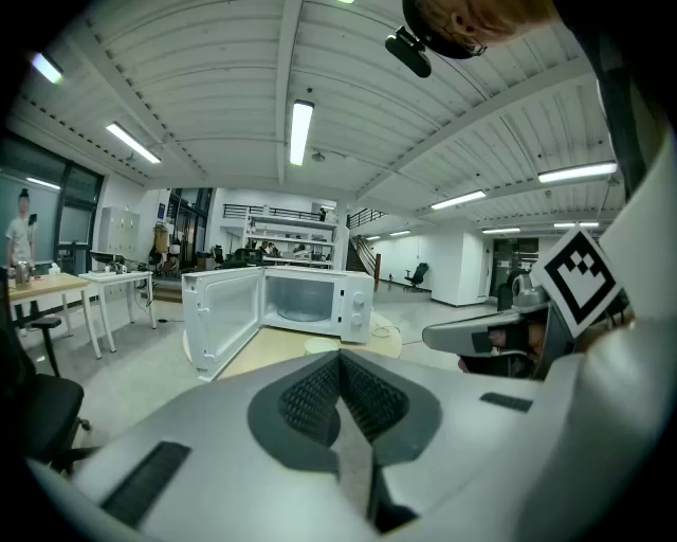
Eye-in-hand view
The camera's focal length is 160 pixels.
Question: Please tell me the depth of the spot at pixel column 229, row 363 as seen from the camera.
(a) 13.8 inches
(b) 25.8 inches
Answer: (a)

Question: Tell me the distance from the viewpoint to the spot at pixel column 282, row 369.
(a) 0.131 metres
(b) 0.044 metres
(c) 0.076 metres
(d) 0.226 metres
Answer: (c)

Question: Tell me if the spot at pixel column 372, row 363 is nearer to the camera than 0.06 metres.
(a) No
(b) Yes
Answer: (a)

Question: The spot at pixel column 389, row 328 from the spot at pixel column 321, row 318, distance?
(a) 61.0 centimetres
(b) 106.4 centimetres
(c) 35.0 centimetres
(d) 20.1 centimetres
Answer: (c)

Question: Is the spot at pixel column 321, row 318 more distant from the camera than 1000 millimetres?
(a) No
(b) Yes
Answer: (a)

